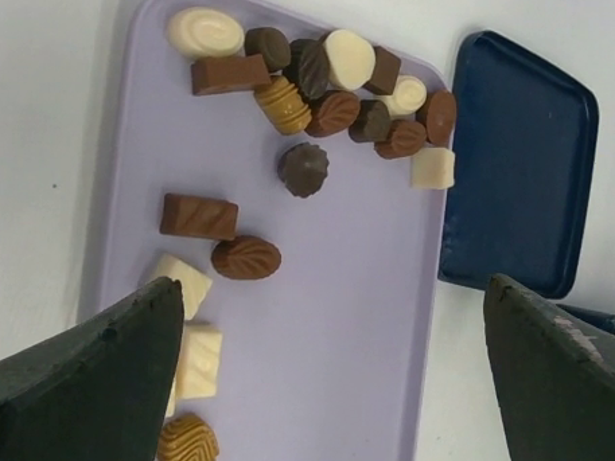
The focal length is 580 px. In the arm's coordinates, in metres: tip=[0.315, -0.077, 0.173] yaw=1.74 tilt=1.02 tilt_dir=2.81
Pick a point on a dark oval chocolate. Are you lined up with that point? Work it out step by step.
Dark oval chocolate: at (268, 43)
Spot straight below the gripper: (128, 242)
Gap right in the picture ≈ 0.068 m
Gap up in the picture ≈ 0.099 m
Picture right, in the arm's axes = (cos(yaw), sin(yaw)) = (cos(1.74), sin(1.74)) = (-0.168, 0.986)
Picture up, in the arm's axes = (-sin(yaw), cos(yaw)) = (-0.986, -0.168)
Move = gap right × picture right + gap up × picture up = 0.068 × (-0.168, 0.986) + 0.099 × (-0.986, -0.168) = (-0.109, 0.050) m
Goal = tip + move = (0.315, -0.077) + (-0.109, 0.050) = (0.206, -0.027) m
Distance to move = √((-0.109)² + 0.050²) = 0.120 m
Lined up (within 0.02 m)? 0.120 ≥ 0.02, so no
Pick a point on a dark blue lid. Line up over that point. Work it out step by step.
Dark blue lid: at (525, 133)
Spot straight below the gripper: (128, 242)
Gap right in the picture ≈ 0.317 m
Gap up in the picture ≈ 0.067 m
Picture right, in the arm's axes = (cos(yaw), sin(yaw)) = (cos(1.74), sin(1.74)) = (-0.168, 0.986)
Picture up, in the arm's axes = (-sin(yaw), cos(yaw)) = (-0.986, -0.168)
Move = gap right × picture right + gap up × picture up = 0.317 × (-0.168, 0.986) + 0.067 × (-0.986, -0.168) = (-0.119, 0.301) m
Goal = tip + move = (0.315, -0.077) + (-0.119, 0.301) = (0.196, 0.224) m
Distance to move = √((-0.119)² + 0.301²) = 0.324 m
Lined up to begin with (within 0.02 m)? 0.324 ≥ 0.02, so no
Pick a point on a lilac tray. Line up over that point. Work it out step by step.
Lilac tray: at (311, 413)
Spot straight below the gripper: (128, 242)
Gap right in the picture ≈ 0.108 m
Gap up in the picture ≈ -0.112 m
Picture right, in the arm's axes = (cos(yaw), sin(yaw)) = (cos(1.74), sin(1.74)) = (-0.168, 0.986)
Picture up, in the arm's axes = (-sin(yaw), cos(yaw)) = (-0.986, -0.168)
Move = gap right × picture right + gap up × picture up = 0.108 × (-0.168, 0.986) + (-0.112) × (-0.986, -0.168) = (0.092, 0.125) m
Goal = tip + move = (0.315, -0.077) + (0.092, 0.125) = (0.407, 0.048) m
Distance to move = √(0.092² + 0.125²) = 0.155 m
Lined up to begin with (within 0.02 m)? 0.155 ≥ 0.02, so no
